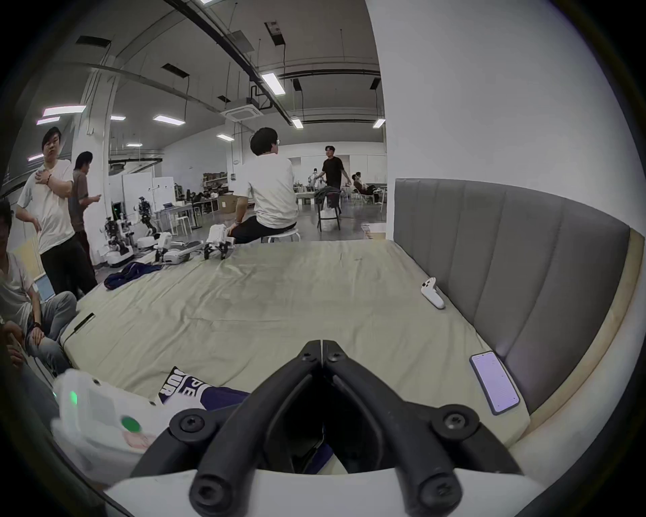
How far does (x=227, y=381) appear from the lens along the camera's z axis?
0.319 meters

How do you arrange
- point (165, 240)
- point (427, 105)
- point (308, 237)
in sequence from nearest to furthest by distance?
point (427, 105) → point (165, 240) → point (308, 237)

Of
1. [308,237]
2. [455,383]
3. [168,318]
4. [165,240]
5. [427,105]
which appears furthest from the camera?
[308,237]

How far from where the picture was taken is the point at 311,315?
525 millimetres

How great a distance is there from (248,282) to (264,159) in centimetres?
98.6

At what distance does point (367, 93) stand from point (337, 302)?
31.560 ft

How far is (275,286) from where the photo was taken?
2.245 ft

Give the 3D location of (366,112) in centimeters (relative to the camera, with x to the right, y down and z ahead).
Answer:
(197.5, -660.9, 687.3)

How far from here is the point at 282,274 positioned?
77.0 centimetres

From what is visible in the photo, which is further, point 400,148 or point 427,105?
point 400,148

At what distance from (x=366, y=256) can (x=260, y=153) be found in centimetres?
112.6

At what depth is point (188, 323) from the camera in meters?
0.476

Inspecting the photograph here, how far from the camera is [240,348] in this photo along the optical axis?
1.346 feet

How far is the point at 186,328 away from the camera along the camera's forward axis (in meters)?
0.454

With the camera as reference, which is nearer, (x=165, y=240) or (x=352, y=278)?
(x=352, y=278)

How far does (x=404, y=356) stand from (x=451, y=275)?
32.8 cm

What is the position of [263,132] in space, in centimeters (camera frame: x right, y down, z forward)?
(-45.6, -98.0, 122.4)

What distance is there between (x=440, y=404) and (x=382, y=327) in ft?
0.819

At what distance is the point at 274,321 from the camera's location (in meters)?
0.505

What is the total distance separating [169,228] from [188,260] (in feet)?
16.109

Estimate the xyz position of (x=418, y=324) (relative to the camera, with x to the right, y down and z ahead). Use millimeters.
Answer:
(257, 176, 457)

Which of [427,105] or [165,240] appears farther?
[165,240]

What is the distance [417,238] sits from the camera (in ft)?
2.585
